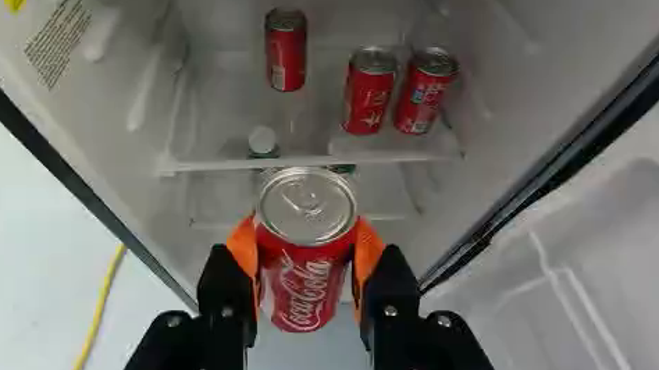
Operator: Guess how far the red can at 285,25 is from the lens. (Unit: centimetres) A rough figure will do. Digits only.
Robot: 42
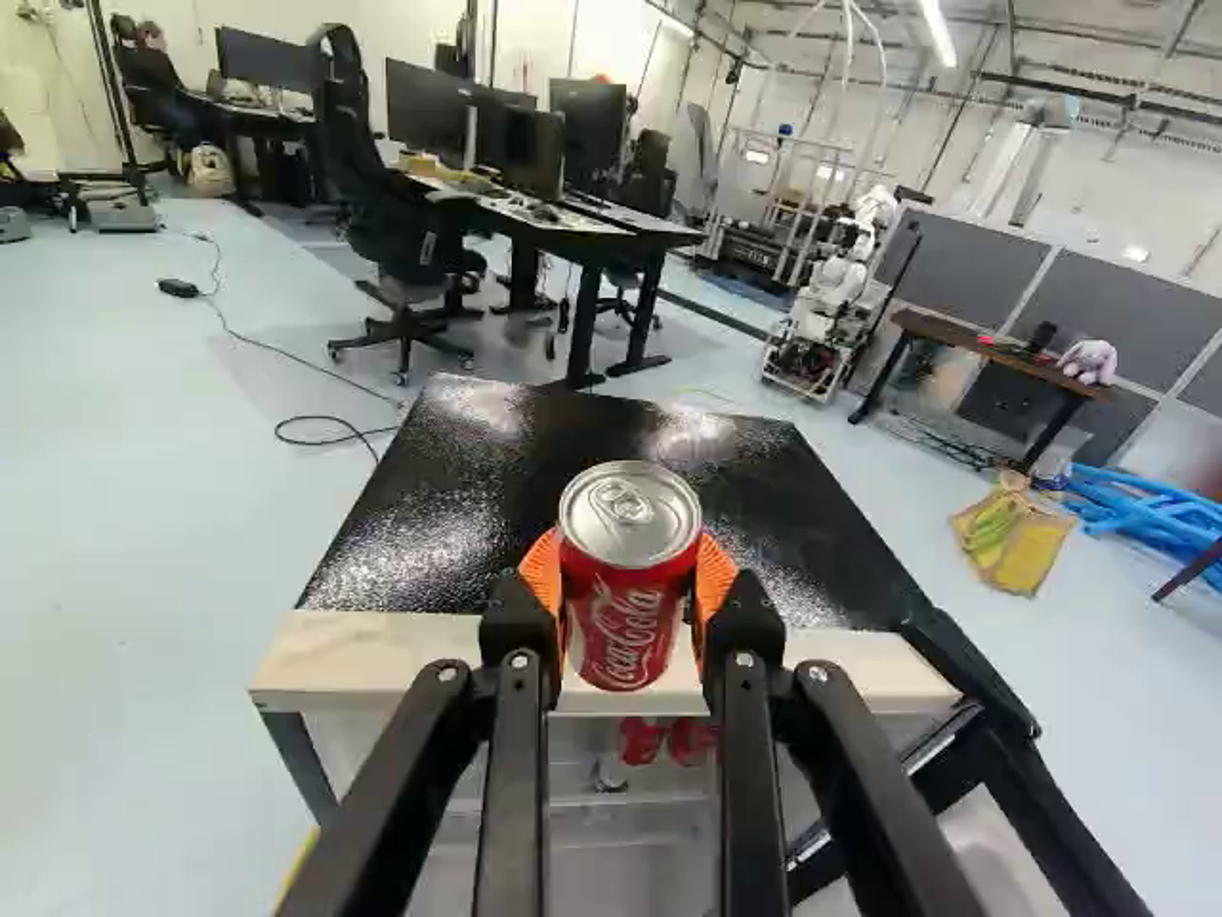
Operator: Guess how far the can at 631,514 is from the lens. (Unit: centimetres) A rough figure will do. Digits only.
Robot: 14
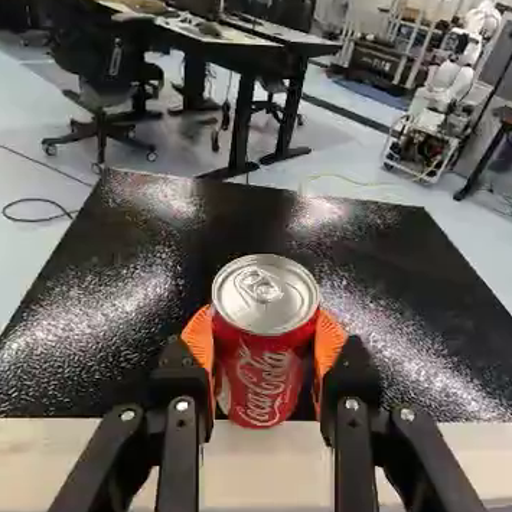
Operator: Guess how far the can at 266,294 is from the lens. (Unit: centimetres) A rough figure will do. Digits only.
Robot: 14
